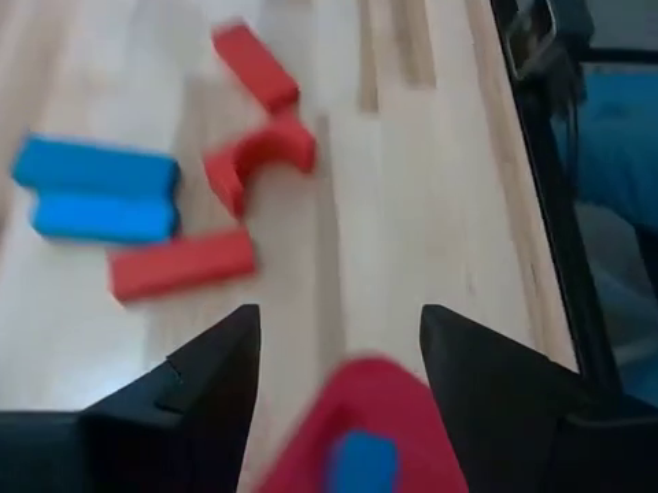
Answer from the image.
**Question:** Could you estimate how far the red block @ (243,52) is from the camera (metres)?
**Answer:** 0.294 m

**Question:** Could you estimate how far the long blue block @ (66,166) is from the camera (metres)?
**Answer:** 0.248 m

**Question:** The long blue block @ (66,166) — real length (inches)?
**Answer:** 3.5 in

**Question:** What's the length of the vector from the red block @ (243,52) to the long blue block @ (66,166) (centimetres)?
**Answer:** 13.4 cm

